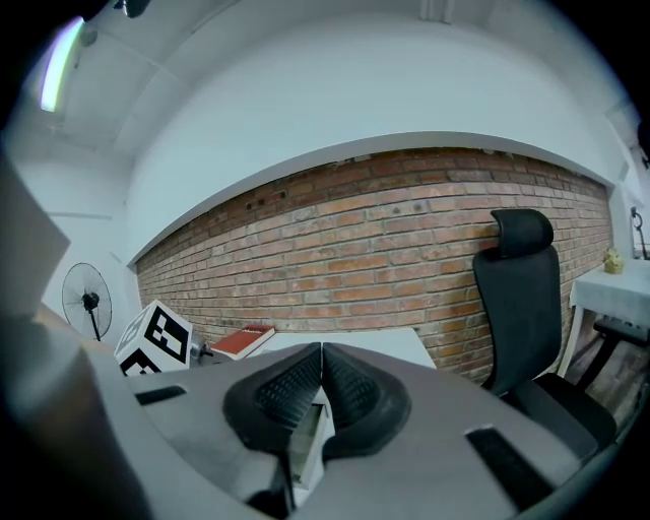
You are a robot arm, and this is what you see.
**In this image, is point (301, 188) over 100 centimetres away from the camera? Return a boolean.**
false

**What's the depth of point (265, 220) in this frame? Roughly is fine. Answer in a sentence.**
The camera sees point (265, 220) at a depth of 65 centimetres.

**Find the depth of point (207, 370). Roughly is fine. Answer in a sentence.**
Point (207, 370) appears at a camera distance of 5 centimetres.

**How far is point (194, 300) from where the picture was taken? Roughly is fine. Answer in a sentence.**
The z-distance from the camera to point (194, 300) is 83 centimetres.

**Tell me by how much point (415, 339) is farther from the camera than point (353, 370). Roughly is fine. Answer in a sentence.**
The difference in camera distance, point (415, 339) minus point (353, 370), is 36 centimetres.

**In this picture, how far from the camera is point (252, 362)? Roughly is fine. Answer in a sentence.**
Along the camera's viewing axis, point (252, 362) is 7 centimetres out.

